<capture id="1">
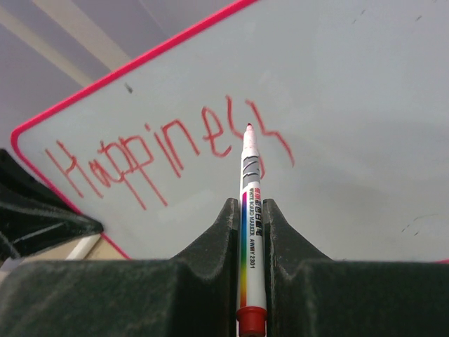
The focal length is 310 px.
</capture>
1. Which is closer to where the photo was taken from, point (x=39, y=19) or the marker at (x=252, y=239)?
The marker at (x=252, y=239).
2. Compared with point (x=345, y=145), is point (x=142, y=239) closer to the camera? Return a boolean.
False
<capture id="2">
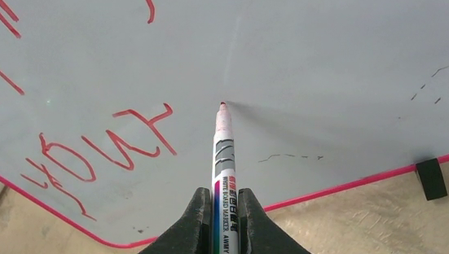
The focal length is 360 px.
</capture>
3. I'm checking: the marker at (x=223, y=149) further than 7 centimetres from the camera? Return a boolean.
True
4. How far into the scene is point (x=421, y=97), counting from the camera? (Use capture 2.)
19.4 centimetres.
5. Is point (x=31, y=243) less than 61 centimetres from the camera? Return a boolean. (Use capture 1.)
True
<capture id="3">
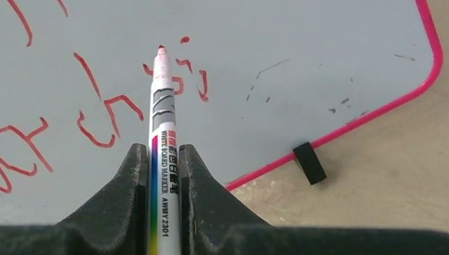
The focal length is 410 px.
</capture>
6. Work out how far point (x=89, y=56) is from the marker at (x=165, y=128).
13.5 centimetres.
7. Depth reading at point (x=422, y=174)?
29.4 centimetres.
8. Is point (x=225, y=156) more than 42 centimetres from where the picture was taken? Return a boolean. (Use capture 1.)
False
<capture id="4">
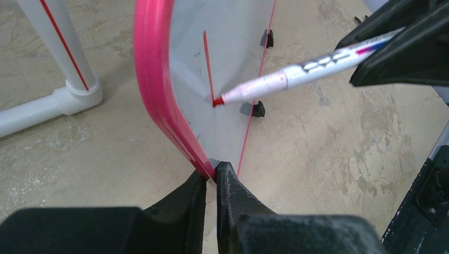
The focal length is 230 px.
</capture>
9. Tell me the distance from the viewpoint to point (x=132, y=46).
34.4 centimetres.
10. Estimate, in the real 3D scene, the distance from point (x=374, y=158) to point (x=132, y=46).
48.2 centimetres.
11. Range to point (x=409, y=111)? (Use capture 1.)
20.5 centimetres.
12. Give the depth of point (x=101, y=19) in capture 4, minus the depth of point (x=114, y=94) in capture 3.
7.5 centimetres.
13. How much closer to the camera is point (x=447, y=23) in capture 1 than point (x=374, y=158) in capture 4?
27.1 centimetres.
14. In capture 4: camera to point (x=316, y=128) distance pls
41.7 centimetres.
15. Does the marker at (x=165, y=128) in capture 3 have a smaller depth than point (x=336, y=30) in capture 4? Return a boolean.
True
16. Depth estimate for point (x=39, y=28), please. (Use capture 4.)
16.4 centimetres.
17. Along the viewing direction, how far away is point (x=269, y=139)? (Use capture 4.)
37.6 centimetres.
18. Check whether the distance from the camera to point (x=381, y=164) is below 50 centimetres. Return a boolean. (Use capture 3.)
True
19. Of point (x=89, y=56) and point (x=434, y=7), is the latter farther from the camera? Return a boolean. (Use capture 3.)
True
